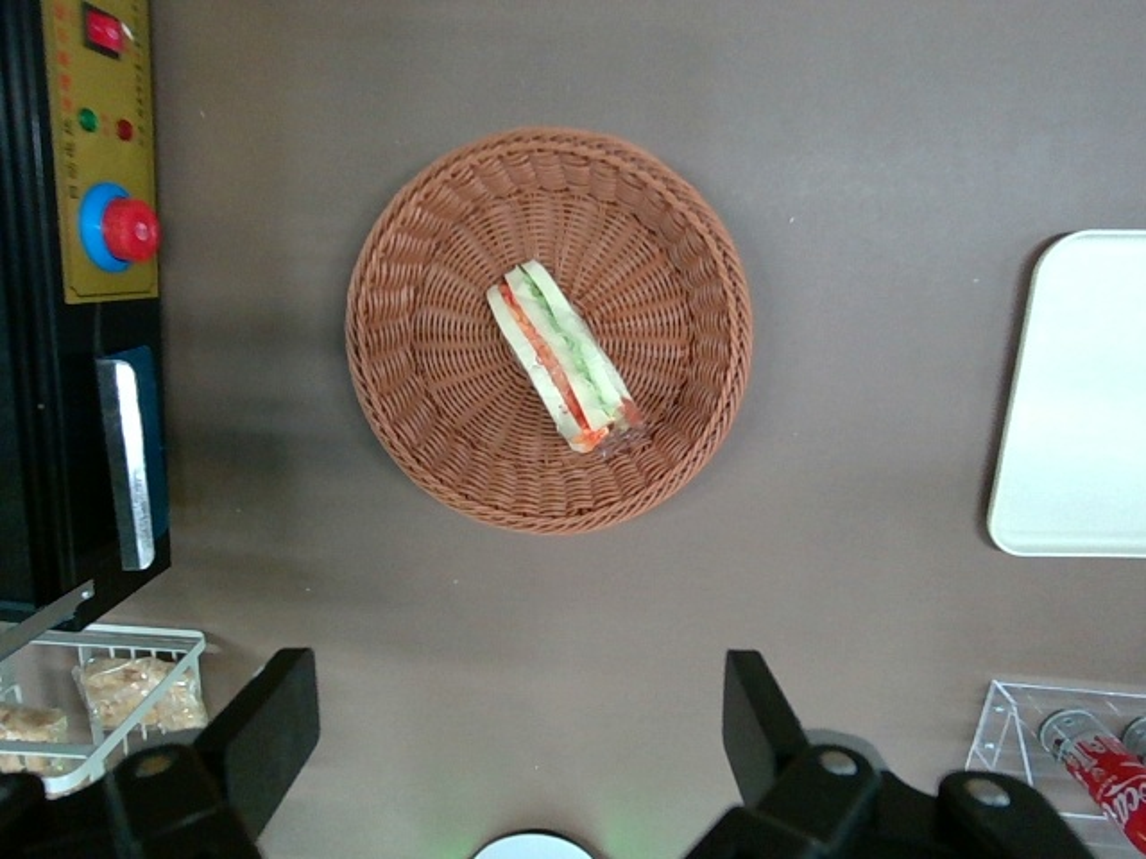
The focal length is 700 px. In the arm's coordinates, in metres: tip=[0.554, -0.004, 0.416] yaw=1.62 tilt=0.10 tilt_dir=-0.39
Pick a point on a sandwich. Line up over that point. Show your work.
Sandwich: pixel (564, 355)
Where the gripper would land: (575, 404)
Gap right in the image: about -0.008 m
Gap up in the image: about 0.029 m
Image right, in the arm's axes = (cos(yaw), sin(yaw)) = (cos(1.62), sin(1.62)) = (-0.049, 0.999)
Image up, in the arm's axes = (-sin(yaw), cos(yaw)) = (-0.999, -0.049)
Move = gap right * image right + gap up * image up = -0.008 * (-0.049, 0.999) + 0.029 * (-0.999, -0.049) = (-0.029, -0.009) m
New position = tip + move = (0.554, -0.004) + (-0.029, -0.009) = (0.525, -0.013) m
Distance to move = sqrt((-0.029)^2 + (-0.009)^2) = 0.030 m
Already lined up (within 0.02 m)? 0.030 >= 0.02, so no
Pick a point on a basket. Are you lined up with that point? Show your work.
Basket: pixel (414, 412)
Where the gripper would land: (575, 404)
Gap right in the image: about -0.130 m
Gap up in the image: about -0.025 m
Image right, in the arm's axes = (cos(yaw), sin(yaw)) = (cos(1.62), sin(1.62)) = (-0.049, 0.999)
Image up, in the arm's axes = (-sin(yaw), cos(yaw)) = (-0.999, -0.049)
Move = gap right * image right + gap up * image up = -0.130 * (-0.049, 0.999) + (-0.025) * (-0.999, -0.049) = (0.031, -0.129) m
New position = tip + move = (0.554, -0.004) + (0.031, -0.129) = (0.585, -0.133) m
Distance to move = sqrt(0.031^2 + (-0.129)^2) = 0.133 m
Lined up (within 0.02 m)? 0.133 >= 0.02, so no
